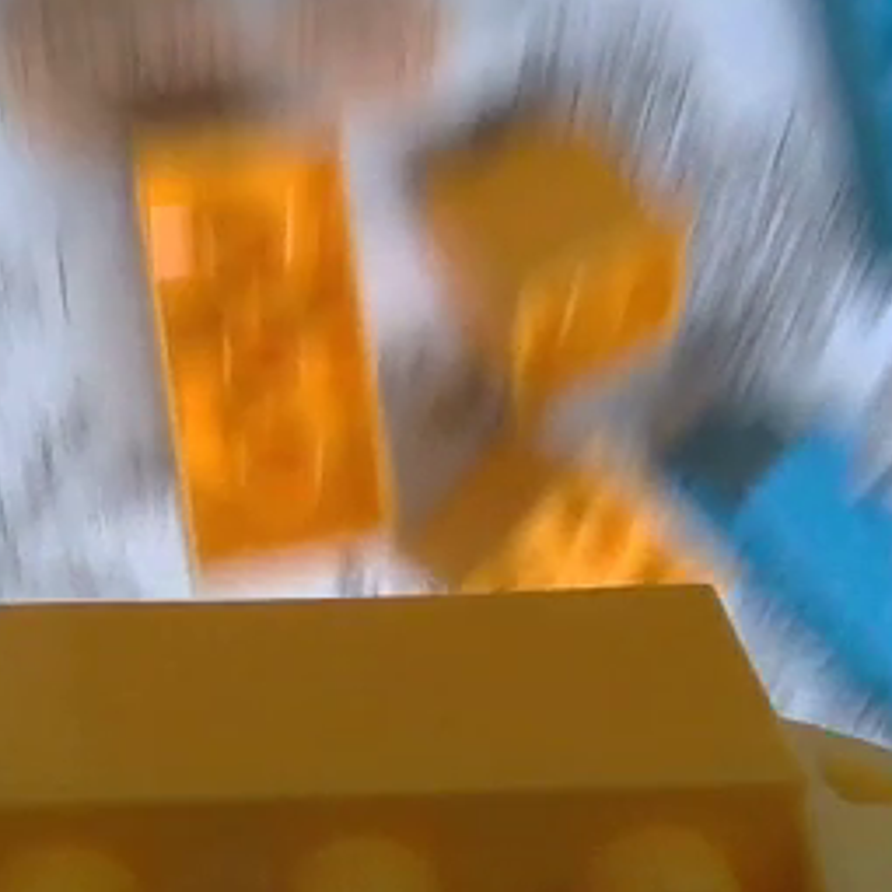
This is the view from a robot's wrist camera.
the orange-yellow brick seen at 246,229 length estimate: 6.3 cm
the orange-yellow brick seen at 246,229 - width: 3.1 cm
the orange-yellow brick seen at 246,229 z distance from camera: 20.5 cm
